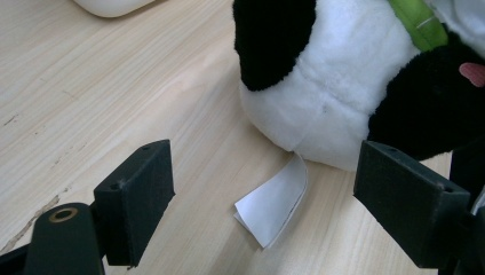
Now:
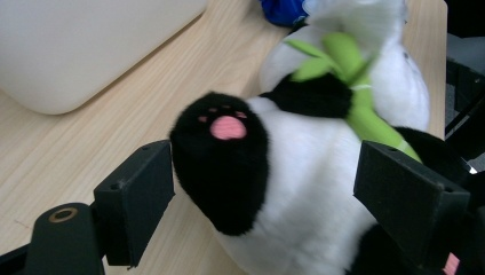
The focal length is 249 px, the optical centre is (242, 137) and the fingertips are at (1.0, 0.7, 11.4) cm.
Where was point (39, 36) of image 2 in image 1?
out of view
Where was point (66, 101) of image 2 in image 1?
[113, 6]
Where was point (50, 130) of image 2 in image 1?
[98, 30]
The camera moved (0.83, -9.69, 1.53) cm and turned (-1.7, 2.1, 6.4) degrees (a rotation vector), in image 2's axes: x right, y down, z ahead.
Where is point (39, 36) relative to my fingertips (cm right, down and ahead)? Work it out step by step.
Match in image 1: out of view, so can't triangulate
Estimated depth ~ 17.3 cm
Right of the camera ~ -14.3 cm
Down from the camera ~ -7.1 cm
From the fingertips = (right, down, depth) - fingertips = (-14.3, -7.1, 17.3) - (1.0, 0.7, 11.4) = (-15.3, -7.8, 5.9) cm
Would the fingertips close on that exact spot? no
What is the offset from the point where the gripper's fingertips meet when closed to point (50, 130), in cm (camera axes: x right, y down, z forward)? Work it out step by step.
Match in image 1: (98, 30)
Lens distortion: small
Without the rotation = (98, 30) rotated by (1.7, -2.1, -6.4) degrees = (72, 36)
Disparity in y = 36 - 130 = -94 px
Pixels from centre = 36 - 137 = -101 px
Depth = (focal length * move down - pixels from centre * move ahead) / disparity = (249 * (-9.69) - (-101) * 1.53) / (-94) = (-2412.81 - (-154.53)) / (-94) = -2258.28 / (-94) = 24.0 cm
Right of the camera ~ -18.7 cm
Down from the camera ~ -0.7 cm
From the fingertips = (right, down, depth) - fingertips = (-18.7, -0.7, 24.0) - (1.0, 0.7, 11.4) = (-19.7, -1.4, 12.6) cm
Would the fingertips close on that exact spot? no
